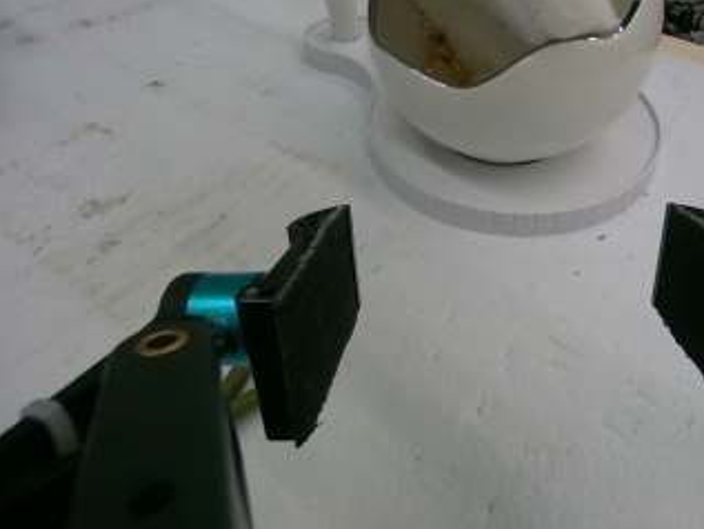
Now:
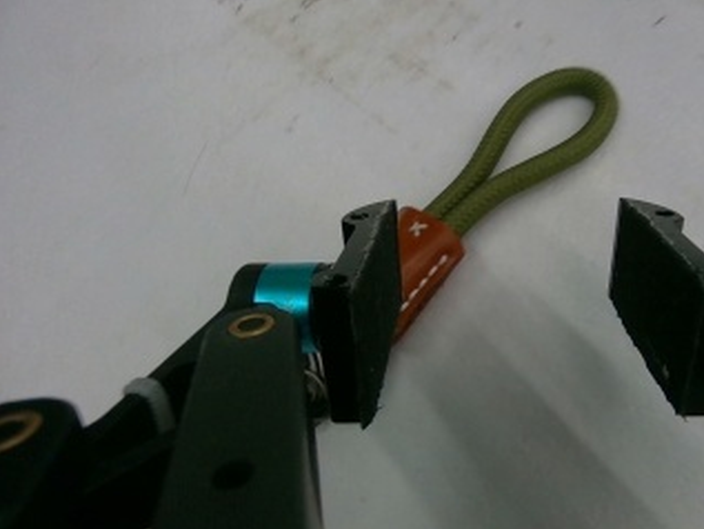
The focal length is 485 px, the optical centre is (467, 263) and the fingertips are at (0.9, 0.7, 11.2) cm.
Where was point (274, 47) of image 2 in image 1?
[68, 284]
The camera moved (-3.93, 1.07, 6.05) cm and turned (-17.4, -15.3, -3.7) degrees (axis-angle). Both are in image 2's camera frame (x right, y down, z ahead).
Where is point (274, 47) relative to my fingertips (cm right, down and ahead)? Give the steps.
Same point in image 1: (68, 284)
Lens distortion: small
Without the rotation = (68, 284) rotated by (17.4, 15.3, 3.7) degrees = (244, 122)
Shift in y = 122 - 47 = 75 px
Pixels from centre = 122 - 263 = -141 px
Depth = (focal length * move down - pixels from centre * move ahead) / shift = (485 * 1.07 - (-141) * 6.05) / 75 = (518.95 - (-853.05)) / 75 = 1372 / 75 = 18.3 cm
Right of the camera = (x - centre x) * depth / focal length = (274 - 467) * 18.3 / 485 = -7.3 cm
Down from the camera = (y - centre y) * depth / focal length = (47 - 263) * 18.3 / 485 = -8.2 cm
From the fingertips = (right, down, depth) - fingertips = (-7.3, -8.2, 18.3) - (0.9, 0.7, 11.2) = (-8.2, -8.9, 7.1) cm
Is that point where the fingertips would close? no
